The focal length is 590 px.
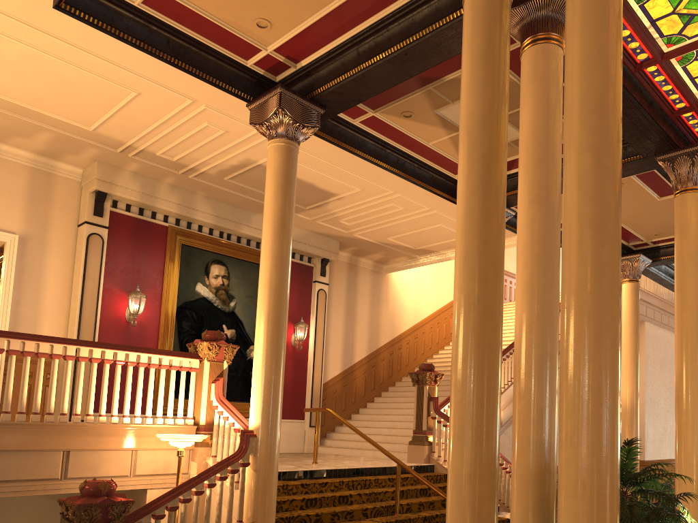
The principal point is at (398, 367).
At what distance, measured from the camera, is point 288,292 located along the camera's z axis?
675cm

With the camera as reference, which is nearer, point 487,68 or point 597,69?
point 597,69

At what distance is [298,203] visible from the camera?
36.9 ft

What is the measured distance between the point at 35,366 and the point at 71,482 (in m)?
4.08

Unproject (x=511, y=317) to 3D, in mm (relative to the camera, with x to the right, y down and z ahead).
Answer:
(3468, -1506, 17838)

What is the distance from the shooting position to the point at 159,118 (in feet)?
26.9

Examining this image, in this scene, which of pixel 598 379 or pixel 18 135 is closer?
pixel 598 379

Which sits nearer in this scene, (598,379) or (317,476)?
(598,379)

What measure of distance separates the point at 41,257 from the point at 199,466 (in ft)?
16.7

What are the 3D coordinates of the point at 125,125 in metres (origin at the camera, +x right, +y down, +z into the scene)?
(-3.90, -3.44, 8.45)

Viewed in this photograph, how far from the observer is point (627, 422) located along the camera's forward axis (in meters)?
12.2

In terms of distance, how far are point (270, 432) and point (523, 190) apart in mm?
3605

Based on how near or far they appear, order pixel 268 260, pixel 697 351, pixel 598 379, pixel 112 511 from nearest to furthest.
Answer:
1. pixel 598 379
2. pixel 112 511
3. pixel 268 260
4. pixel 697 351

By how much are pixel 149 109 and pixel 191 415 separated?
13.9 feet

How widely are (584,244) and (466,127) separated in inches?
53.5

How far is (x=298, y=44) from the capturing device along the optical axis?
634 cm

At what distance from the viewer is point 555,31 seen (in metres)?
4.87

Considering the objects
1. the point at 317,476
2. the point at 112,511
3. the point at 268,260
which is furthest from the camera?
the point at 317,476

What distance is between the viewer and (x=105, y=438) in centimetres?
647

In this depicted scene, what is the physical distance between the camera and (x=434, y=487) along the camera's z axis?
776 cm

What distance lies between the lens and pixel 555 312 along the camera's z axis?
4671 mm

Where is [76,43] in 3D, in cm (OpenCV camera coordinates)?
(-363, -362, 663)

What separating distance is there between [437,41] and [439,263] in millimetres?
11444
